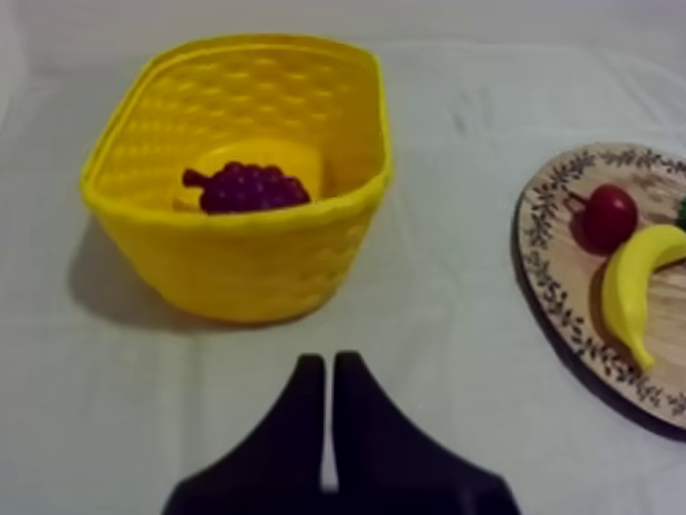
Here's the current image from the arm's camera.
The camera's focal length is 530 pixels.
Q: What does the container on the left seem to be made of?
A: It seems to be made of plastic.
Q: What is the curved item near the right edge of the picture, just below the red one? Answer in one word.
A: Banana
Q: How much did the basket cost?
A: I can't tell the basket's price from the photo.
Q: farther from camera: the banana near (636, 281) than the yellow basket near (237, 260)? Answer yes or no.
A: yes
